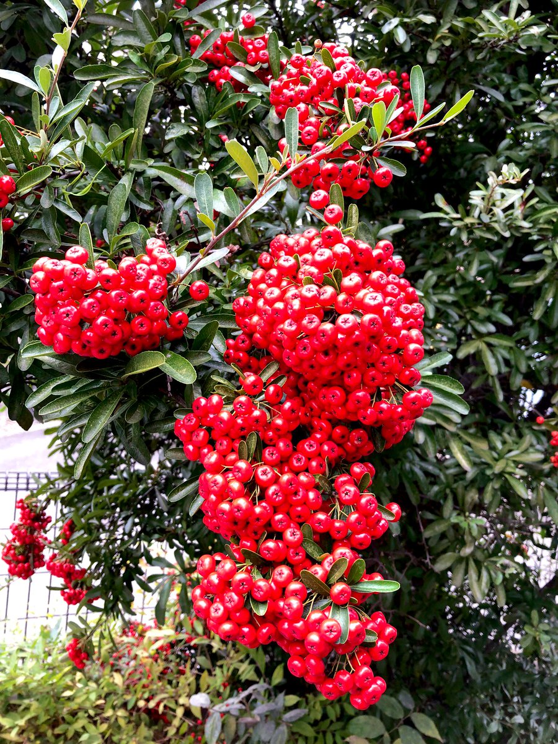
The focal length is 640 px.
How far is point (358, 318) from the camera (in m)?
0.224
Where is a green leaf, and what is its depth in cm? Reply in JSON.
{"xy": [142, 112], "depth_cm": 27.8}
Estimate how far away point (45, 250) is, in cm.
27.5
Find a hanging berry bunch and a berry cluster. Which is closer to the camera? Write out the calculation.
Hanging berry bunch: pixel (327, 113), depth ≈ 27.5 cm
Berry cluster: pixel (309, 456), depth ≈ 24.1 cm
Compare the depths: 24.1 < 27.5
Answer: berry cluster
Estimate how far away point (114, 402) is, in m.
0.241
